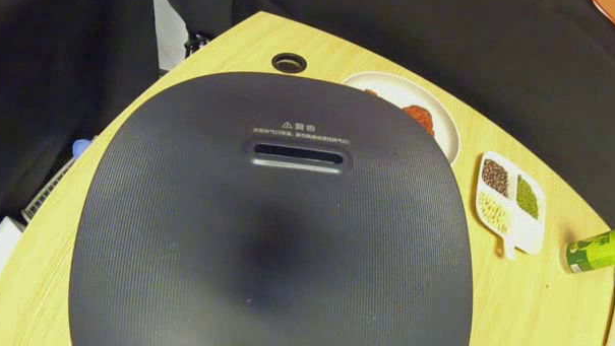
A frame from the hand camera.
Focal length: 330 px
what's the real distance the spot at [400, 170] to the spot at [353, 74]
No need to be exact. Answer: 39 centimetres
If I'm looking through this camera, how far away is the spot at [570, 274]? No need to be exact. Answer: 43 centimetres
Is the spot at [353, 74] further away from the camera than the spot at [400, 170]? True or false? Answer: true
